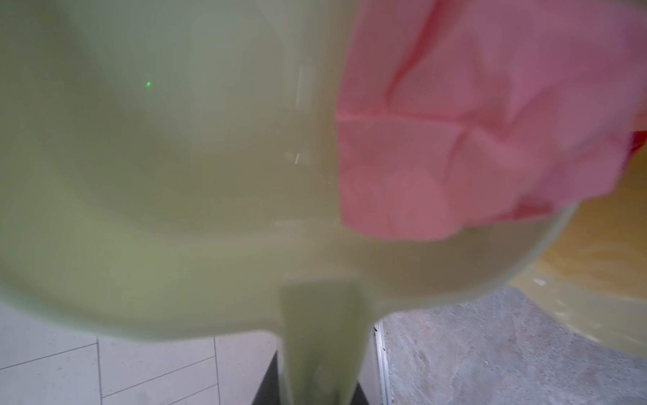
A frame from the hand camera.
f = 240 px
### Depth comparison between the surface at (33, 332) and the surface at (222, 395): which is farther?
1. the surface at (222, 395) 2. the surface at (33, 332)
1.

### Depth comparison between the surface at (430, 352) and the surface at (87, 379): which is farther?
1. the surface at (87, 379) 2. the surface at (430, 352)
2.

### Depth comparison between the surface at (110, 399) and the surface at (421, 394): which is farther?
1. the surface at (421, 394) 2. the surface at (110, 399)
1.

### Estimate the distance between the camera and the surface at (25, 379).
1. 10.2cm 2. 42.5cm 3. 20.8cm
3.

